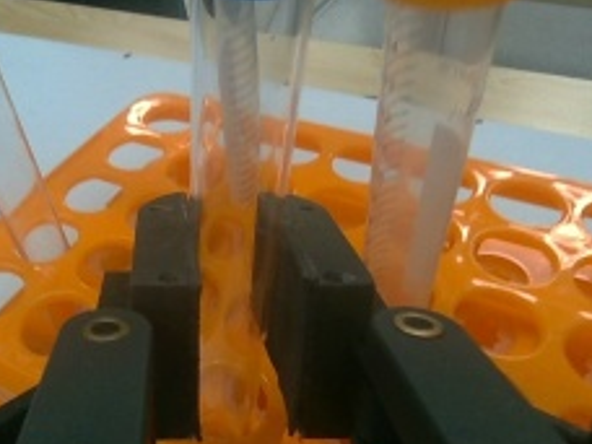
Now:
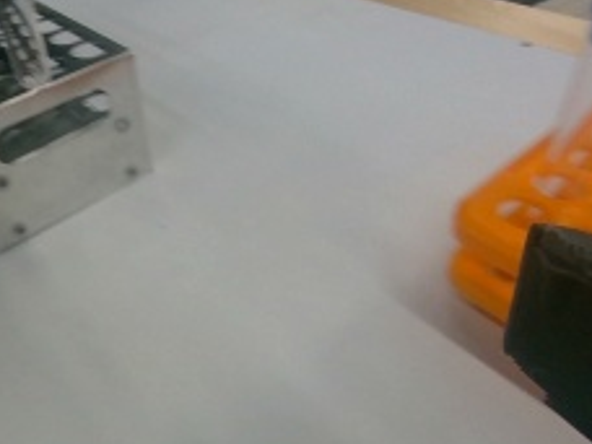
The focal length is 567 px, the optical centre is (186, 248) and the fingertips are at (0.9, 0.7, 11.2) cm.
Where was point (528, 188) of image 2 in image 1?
[9, 257]
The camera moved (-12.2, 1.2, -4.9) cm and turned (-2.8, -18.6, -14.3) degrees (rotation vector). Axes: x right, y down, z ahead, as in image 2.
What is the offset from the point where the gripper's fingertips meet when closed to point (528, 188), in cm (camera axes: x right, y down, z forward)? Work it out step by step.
Match in image 1: (9, 257)
Lens distortion: small
Without the rotation = (9, 257) rotated by (2.8, 18.6, 14.3) degrees = (203, 210)
Disparity in x = 203 − 528 = -325 px
Pixels from centre = 203 − 186 = 17 px
Depth = (focal length × move right − pixels from centre × move ahead) / disparity = (567 × (-12.2) − 17 × (-4.9)) / (-325) = (-6917.4 − (-83.3)) / (-325) = -6834.1 / (-325) = 21.0 cm
Right of the camera ≈ 12.8 cm
Down from the camera ≈ -2.3 cm
From the fingertips = (right, down, depth) − fingertips = (12.8, -2.3, 21.0) − (0.9, 0.7, 11.2) = (11.9, -3.0, 9.8) cm
Between the fingers? no
